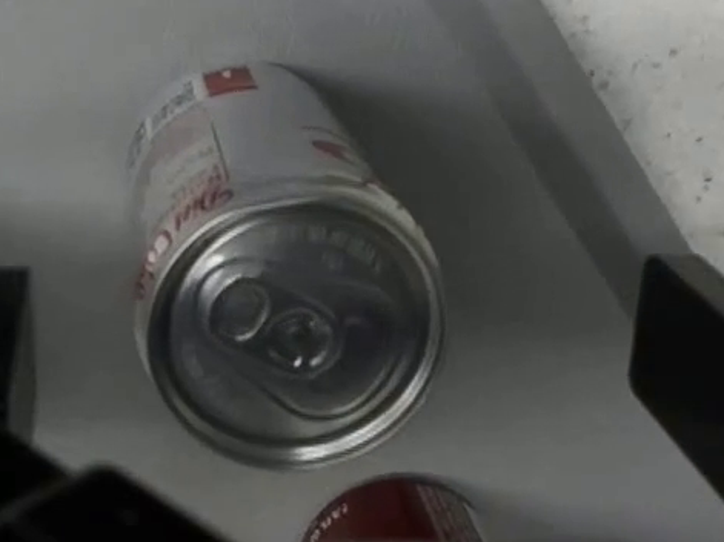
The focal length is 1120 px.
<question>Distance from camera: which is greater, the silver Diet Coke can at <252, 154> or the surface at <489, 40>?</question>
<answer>The surface at <489, 40>.</answer>
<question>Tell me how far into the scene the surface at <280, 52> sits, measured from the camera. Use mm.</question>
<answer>Around 288 millimetres.</answer>
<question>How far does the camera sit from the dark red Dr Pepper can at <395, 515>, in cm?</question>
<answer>Around 32.0 centimetres.</answer>
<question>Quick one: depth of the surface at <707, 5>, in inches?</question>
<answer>Around 12.2 inches.</answer>
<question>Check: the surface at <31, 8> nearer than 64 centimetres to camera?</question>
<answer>Yes.</answer>
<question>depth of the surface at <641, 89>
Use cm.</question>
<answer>Around 31.4 centimetres.</answer>
